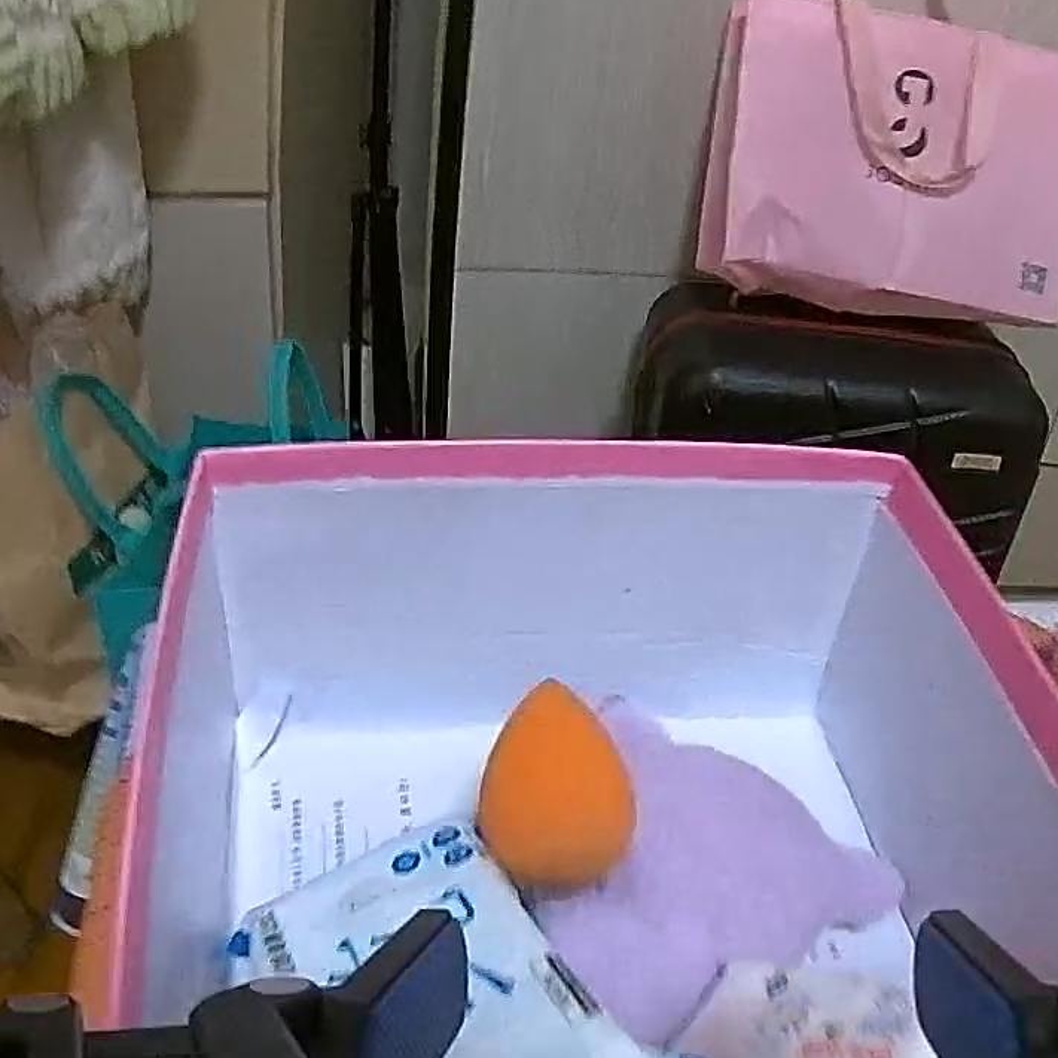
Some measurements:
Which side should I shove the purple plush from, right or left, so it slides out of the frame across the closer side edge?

left

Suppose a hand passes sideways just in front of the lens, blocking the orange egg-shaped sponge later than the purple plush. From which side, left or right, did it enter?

right

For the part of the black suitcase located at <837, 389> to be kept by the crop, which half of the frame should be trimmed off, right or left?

left

